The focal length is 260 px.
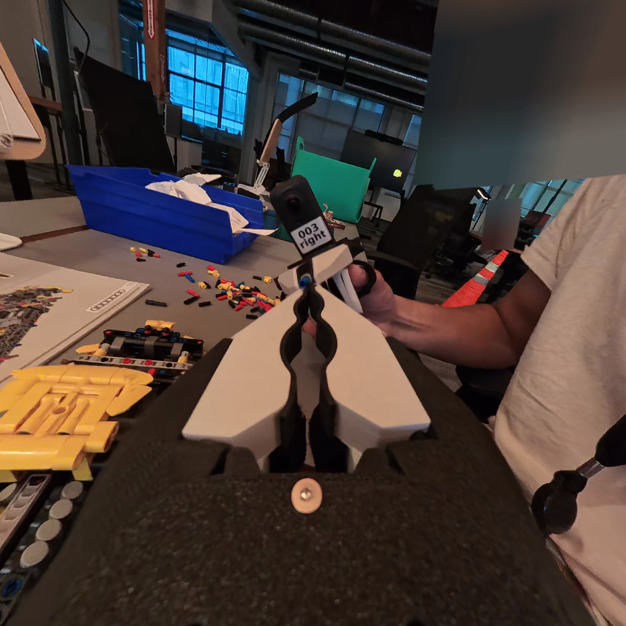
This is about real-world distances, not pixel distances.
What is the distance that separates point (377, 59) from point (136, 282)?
5.95 metres

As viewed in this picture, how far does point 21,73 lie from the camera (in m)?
3.11

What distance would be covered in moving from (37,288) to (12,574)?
1.019 ft

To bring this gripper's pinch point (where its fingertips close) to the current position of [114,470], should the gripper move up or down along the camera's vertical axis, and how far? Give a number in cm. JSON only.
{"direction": "down", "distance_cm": 4.9}

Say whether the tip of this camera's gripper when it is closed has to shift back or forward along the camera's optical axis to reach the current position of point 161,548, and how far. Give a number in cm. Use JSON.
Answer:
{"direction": "back", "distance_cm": 10.9}

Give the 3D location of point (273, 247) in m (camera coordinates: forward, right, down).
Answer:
(0.675, -0.101, -0.169)

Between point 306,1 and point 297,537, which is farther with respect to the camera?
point 306,1

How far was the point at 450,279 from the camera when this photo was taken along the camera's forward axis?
3.78m

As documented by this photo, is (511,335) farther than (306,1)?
No

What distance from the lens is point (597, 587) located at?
19.0 cm

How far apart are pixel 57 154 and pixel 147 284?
4.28m

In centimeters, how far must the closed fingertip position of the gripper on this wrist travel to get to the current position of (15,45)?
538.2

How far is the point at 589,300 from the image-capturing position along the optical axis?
10.02 inches

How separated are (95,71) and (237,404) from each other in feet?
5.08

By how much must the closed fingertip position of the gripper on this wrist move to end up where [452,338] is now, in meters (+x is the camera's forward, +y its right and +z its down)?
(0.213, 0.194, 0.050)

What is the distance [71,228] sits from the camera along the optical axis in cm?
47.0

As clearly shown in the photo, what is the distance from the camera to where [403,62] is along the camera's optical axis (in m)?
4.11

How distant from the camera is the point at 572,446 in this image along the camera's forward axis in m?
0.25

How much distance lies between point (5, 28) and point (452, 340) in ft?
17.80

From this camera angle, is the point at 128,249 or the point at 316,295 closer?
the point at 316,295

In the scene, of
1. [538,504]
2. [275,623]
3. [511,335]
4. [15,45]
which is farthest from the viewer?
[15,45]

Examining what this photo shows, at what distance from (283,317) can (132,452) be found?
0.06 m

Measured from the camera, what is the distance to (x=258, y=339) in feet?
0.31

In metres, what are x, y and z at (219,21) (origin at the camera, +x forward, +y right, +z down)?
(4.242, -1.509, -4.706)

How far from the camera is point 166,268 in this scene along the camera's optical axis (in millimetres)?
429

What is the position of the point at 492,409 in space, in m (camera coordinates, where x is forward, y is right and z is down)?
(0.410, 0.280, 0.151)

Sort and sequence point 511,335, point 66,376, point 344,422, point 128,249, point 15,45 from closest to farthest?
point 344,422 < point 66,376 < point 511,335 < point 128,249 < point 15,45
